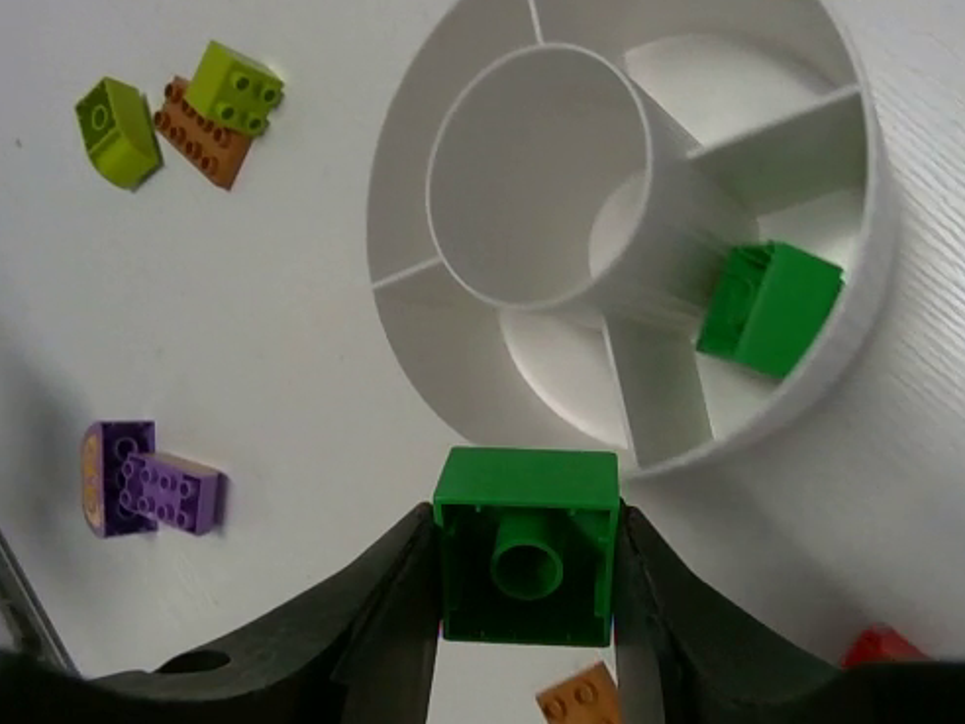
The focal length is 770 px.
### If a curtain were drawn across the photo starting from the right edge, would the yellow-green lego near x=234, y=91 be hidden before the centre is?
no

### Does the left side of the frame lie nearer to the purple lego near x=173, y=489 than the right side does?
yes

